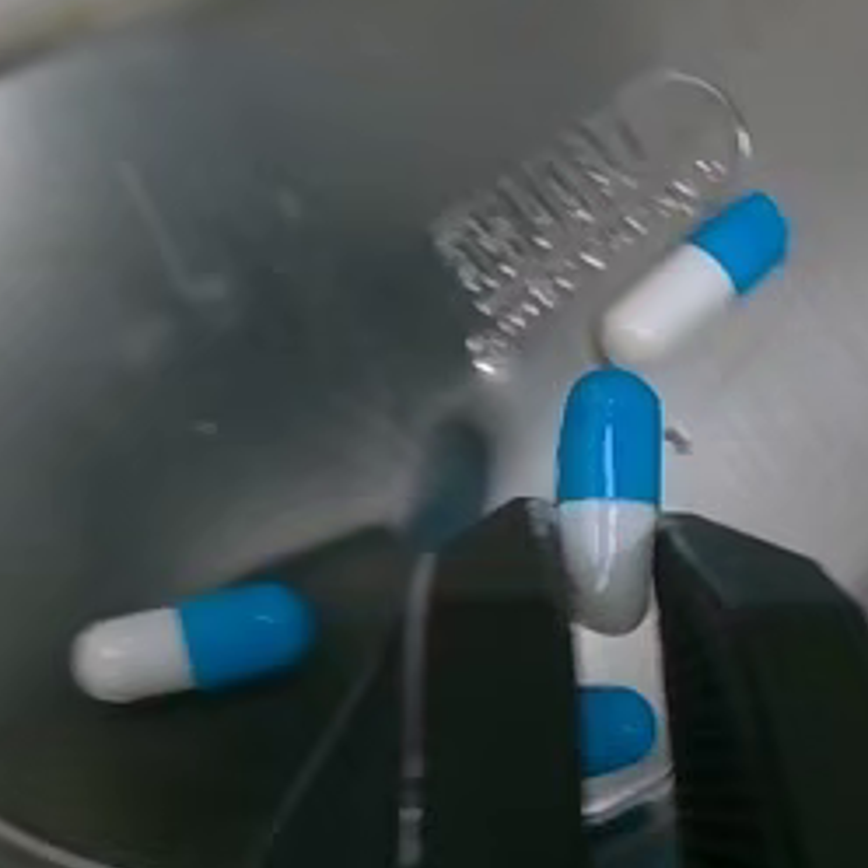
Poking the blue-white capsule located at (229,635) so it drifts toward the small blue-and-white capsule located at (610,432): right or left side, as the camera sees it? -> left
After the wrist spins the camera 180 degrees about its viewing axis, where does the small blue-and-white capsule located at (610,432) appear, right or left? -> left
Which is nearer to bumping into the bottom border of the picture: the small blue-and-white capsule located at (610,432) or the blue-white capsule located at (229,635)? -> the blue-white capsule
